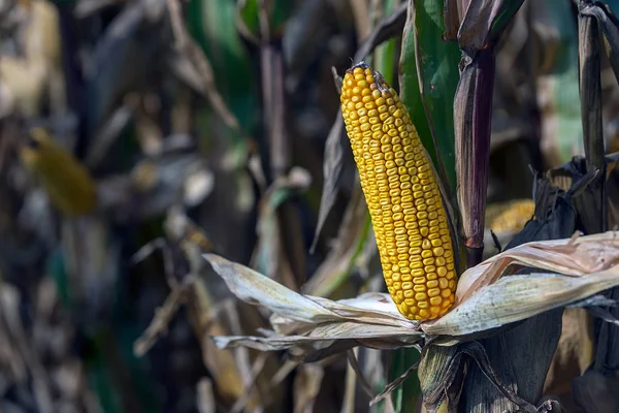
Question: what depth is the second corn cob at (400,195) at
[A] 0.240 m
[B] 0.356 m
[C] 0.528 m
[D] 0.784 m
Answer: D

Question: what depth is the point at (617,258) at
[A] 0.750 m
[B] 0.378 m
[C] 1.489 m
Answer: A

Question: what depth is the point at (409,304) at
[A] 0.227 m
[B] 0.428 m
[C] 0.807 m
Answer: C

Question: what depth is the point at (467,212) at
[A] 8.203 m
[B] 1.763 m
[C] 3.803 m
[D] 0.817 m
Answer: D

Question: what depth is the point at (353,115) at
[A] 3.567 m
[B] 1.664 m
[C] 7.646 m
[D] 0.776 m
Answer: D

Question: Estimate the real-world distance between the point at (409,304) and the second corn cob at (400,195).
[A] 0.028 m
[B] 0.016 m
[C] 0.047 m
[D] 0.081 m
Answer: D

